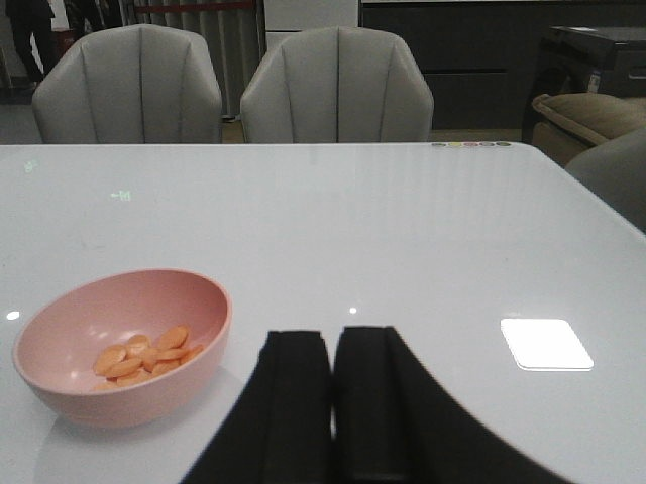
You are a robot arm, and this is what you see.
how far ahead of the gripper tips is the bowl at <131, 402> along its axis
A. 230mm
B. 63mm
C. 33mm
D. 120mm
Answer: D. 120mm
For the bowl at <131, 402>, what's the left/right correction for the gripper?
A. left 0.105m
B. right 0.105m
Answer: A. left 0.105m
